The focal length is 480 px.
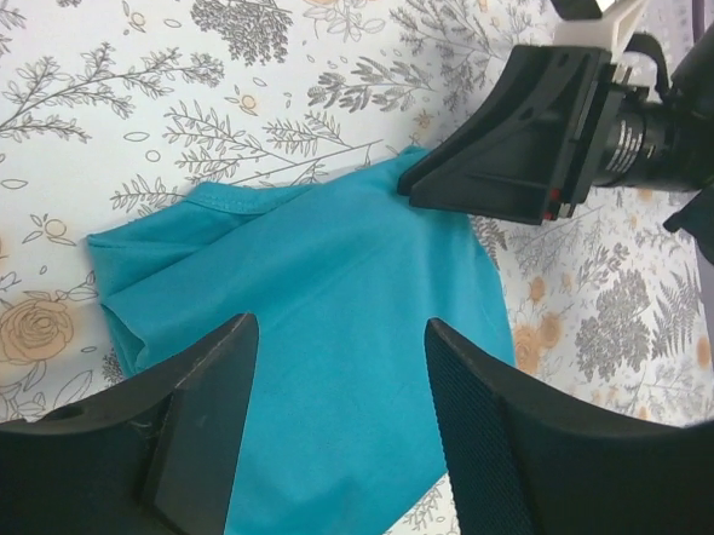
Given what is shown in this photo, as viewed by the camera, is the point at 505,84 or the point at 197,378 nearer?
the point at 197,378

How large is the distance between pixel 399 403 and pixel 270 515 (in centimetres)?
8.8

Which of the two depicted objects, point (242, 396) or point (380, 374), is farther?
point (380, 374)

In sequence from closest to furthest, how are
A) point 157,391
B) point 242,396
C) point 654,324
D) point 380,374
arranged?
point 157,391 → point 242,396 → point 380,374 → point 654,324

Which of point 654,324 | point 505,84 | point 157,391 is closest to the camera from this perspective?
point 157,391

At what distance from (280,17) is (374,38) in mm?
70

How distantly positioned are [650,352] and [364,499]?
1.351ft

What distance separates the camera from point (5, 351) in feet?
0.614

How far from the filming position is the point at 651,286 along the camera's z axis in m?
0.524

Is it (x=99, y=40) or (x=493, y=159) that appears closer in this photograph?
(x=99, y=40)

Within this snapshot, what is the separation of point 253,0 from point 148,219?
0.459 feet

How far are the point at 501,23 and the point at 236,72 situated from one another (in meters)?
0.249

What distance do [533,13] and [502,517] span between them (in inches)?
17.84

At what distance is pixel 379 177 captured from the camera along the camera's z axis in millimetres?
292

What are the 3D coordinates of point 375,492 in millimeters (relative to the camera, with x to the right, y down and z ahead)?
(10, 119, 250)

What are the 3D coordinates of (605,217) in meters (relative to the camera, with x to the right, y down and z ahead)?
(0.246, -0.050, 0.474)

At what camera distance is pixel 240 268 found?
22.2cm

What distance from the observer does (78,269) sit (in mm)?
204

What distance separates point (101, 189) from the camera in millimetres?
212

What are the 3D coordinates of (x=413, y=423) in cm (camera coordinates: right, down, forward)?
(3.2, 8.8, 26.8)

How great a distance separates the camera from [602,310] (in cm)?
46.1

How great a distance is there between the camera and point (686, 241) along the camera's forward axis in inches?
23.05

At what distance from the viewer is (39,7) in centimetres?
20.1
